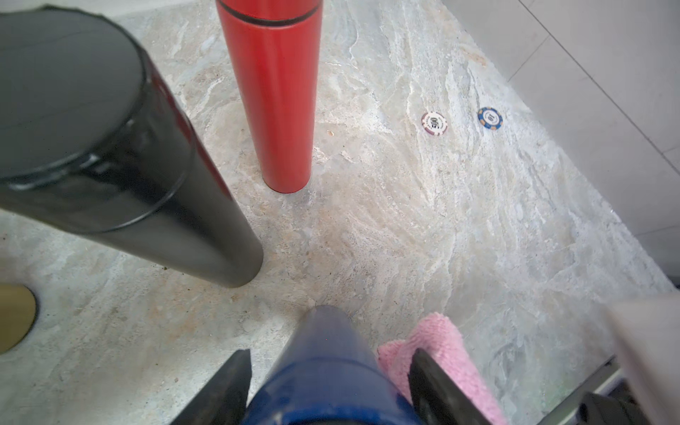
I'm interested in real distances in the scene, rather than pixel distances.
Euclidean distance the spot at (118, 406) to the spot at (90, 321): 8.2 centimetres
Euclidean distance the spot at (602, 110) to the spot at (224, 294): 59.2 centimetres
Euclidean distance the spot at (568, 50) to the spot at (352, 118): 36.1 centimetres
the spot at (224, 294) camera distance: 25.8 centimetres
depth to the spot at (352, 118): 35.0 centimetres
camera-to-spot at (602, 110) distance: 36.5 centimetres
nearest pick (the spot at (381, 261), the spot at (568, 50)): the spot at (381, 261)
